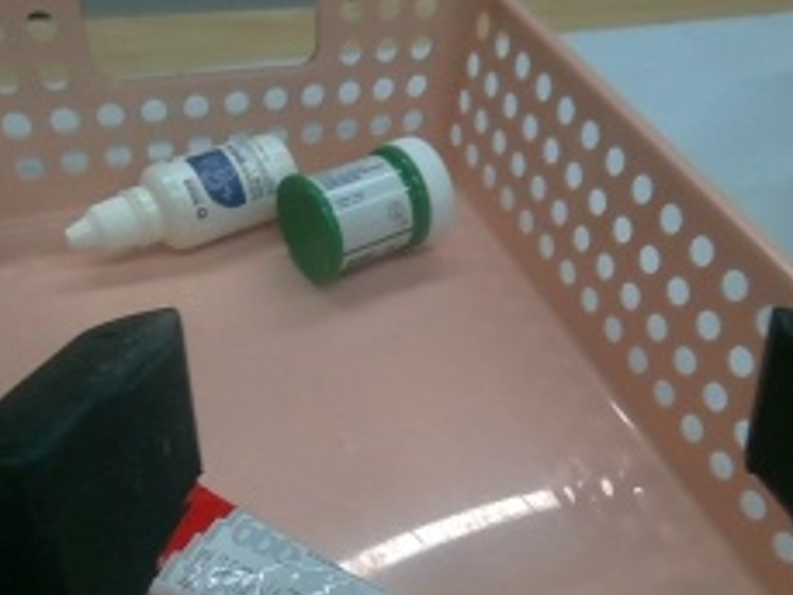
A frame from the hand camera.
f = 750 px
A gripper closing on the white dropper bottle at (206, 195) needs an opening of about 2.9 cm.
Of the red-and-white tube at (240, 575) and the basket at (476, 409), the one sitting further away is the basket.
The estimated distance from the white dropper bottle at (206, 195) to the basket at (476, 409) is 12.0 cm.
The real-world length of the white dropper bottle at (206, 195) comes to approximately 8.3 cm.
From the look of it, the white dropper bottle at (206, 195) is 26.1 cm from the camera.
